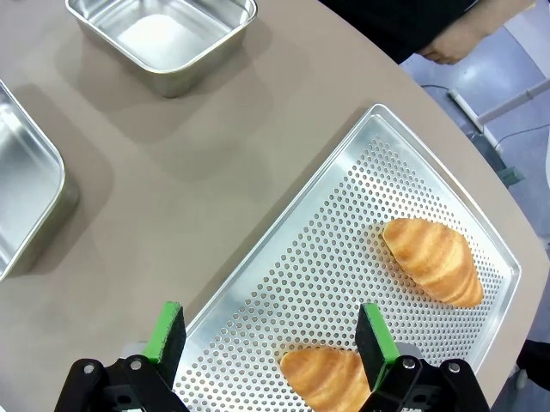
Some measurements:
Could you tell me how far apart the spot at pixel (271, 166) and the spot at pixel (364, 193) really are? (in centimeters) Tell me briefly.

Estimated: 9.5 cm.

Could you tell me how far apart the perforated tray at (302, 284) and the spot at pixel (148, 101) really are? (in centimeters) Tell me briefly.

Estimated: 22.2 cm.

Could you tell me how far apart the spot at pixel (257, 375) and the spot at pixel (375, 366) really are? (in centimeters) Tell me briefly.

Estimated: 17.7 cm.

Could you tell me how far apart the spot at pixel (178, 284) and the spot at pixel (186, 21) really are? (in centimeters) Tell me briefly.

Estimated: 27.1 cm.

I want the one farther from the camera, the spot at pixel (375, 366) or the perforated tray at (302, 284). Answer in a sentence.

The more distant is the perforated tray at (302, 284).

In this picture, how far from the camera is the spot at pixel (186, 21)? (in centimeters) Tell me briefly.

28.3 cm, roughly.

